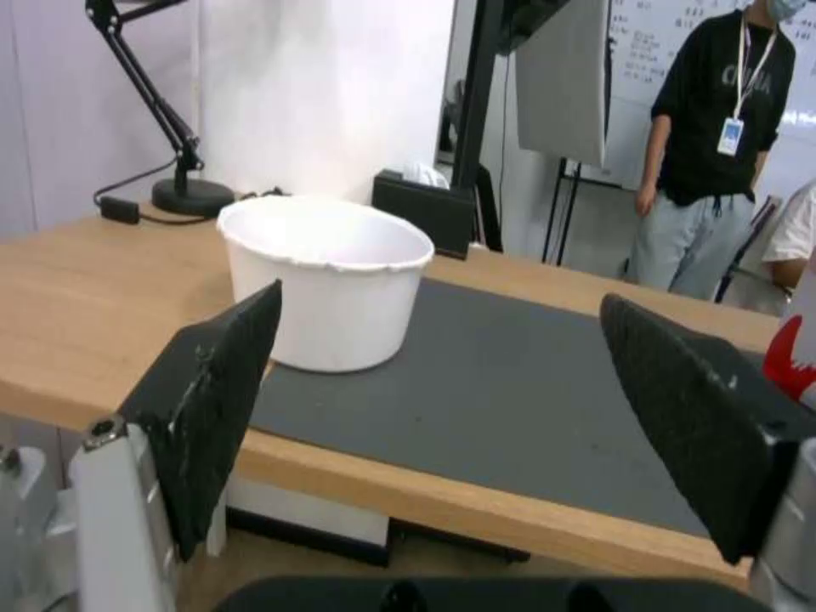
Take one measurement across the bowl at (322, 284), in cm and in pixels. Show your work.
Actual size: about 18.1 cm
Endpoints: (229, 266), (414, 302)
Size in pixels = sqrt((414 - 229)^2 + (302 - 266)^2) = 188 px
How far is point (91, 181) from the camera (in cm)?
94.0
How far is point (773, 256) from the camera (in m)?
1.83
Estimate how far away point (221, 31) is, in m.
0.86
